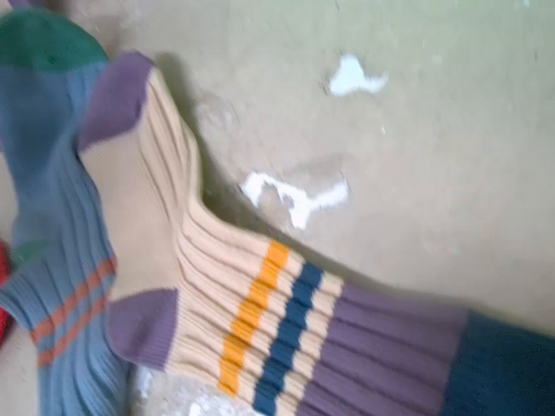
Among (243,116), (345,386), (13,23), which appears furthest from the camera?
(13,23)

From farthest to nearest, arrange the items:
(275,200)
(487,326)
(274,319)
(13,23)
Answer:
(13,23)
(275,200)
(274,319)
(487,326)

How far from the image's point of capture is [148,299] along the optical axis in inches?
8.36

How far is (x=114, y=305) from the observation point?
0.218 metres

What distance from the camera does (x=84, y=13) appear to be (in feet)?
1.147

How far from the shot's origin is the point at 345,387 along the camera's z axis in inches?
5.66

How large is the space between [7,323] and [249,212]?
7.72 inches

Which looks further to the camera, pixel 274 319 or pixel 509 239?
pixel 274 319

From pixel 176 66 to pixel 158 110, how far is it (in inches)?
1.55

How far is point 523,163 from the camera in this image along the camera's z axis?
140 millimetres

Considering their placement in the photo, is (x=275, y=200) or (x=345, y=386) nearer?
(x=345, y=386)

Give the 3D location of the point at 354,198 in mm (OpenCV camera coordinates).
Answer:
(38, -4, 175)

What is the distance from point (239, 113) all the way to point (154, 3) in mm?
132

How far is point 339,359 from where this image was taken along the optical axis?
149 millimetres

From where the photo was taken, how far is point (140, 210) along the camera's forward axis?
246 millimetres

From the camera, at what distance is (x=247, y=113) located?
22.6cm

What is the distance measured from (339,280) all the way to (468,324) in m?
0.056

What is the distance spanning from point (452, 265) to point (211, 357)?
4.69 inches

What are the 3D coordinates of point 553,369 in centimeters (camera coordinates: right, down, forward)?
(9.4, 5.1, 10.7)

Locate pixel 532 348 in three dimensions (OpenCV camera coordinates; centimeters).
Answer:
(9.0, 4.6, 11.2)

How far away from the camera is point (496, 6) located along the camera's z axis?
16.7cm

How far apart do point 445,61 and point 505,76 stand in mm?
29

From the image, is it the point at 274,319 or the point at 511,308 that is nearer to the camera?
the point at 511,308
